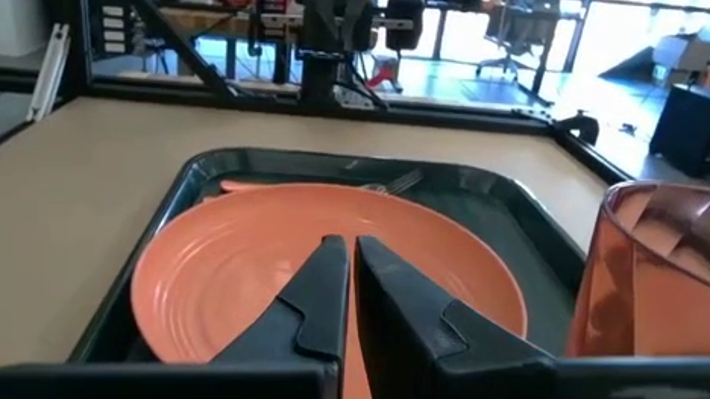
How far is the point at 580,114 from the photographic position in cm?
84.4

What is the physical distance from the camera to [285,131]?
2.349ft

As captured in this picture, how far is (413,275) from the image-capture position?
8.6 centimetres

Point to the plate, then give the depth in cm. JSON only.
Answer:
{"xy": [240, 273], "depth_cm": 36.7}

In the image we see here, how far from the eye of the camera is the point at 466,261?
38.8cm

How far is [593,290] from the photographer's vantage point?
0.178 meters

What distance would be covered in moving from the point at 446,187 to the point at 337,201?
0.645 feet

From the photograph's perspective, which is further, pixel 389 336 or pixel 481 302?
pixel 481 302

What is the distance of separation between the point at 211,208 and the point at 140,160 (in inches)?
8.72

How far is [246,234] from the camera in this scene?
0.402 m

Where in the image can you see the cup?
[695, 273]

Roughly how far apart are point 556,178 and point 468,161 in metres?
0.115

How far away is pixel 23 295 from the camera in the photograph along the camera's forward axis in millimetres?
328

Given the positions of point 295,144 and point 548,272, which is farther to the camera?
point 295,144

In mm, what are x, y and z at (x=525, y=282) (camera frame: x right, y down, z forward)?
(142, 69, 427)

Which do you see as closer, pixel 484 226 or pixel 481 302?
pixel 481 302

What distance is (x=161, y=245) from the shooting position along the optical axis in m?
0.338

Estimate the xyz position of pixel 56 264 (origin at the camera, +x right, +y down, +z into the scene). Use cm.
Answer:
(-22.9, 5.0, 36.0)

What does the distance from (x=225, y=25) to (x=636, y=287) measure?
77.32 inches
